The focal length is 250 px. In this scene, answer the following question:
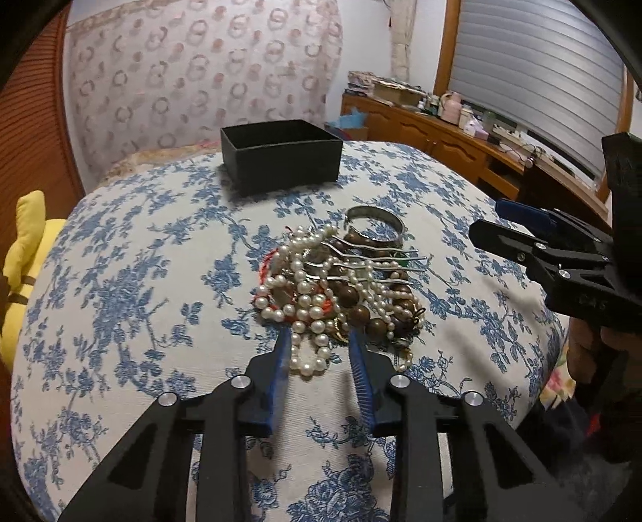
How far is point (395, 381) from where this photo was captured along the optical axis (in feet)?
0.249

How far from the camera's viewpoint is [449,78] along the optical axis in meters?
1.313

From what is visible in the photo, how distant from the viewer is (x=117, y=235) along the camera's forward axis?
199 millimetres

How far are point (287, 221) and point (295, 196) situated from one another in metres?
0.051

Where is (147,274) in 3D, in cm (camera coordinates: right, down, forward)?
(-14.5, 0.1, 16.9)

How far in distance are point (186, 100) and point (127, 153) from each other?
650 millimetres

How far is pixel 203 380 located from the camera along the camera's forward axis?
12.1 cm

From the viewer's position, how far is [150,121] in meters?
1.318

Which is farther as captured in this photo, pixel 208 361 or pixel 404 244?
pixel 404 244

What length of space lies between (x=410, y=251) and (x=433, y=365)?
10.7cm

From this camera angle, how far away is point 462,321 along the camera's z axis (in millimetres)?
167

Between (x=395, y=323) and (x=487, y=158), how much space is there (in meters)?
1.374

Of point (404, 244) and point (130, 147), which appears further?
point (130, 147)

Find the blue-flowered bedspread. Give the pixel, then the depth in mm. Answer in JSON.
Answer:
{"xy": [141, 281], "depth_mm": 163}

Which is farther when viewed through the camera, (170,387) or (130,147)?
(130,147)

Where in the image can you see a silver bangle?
(376, 225)

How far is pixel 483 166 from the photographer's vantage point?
1038 mm

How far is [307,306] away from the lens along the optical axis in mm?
150

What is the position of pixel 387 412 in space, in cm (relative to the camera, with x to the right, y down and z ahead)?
(2.1, 4.3, 6.6)
